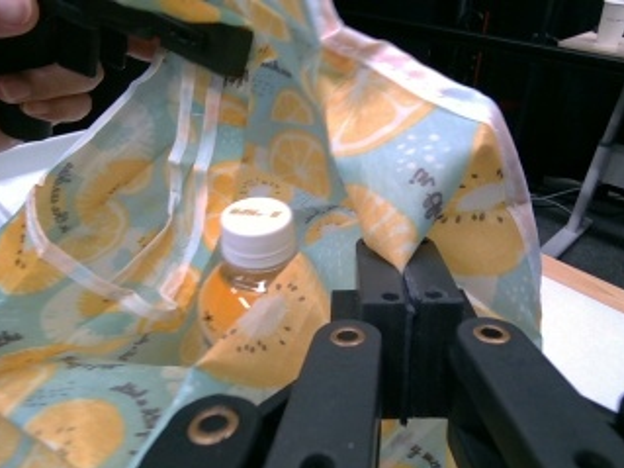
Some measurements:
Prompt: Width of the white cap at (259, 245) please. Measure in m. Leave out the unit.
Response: 0.028

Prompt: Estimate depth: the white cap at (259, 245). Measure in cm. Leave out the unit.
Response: 16.5

